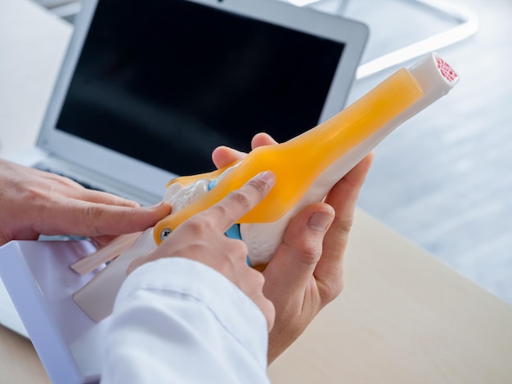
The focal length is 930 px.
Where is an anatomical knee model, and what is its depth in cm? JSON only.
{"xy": [291, 177], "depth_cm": 56.7}
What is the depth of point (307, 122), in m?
0.818
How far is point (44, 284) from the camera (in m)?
0.617
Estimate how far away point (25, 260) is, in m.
0.615
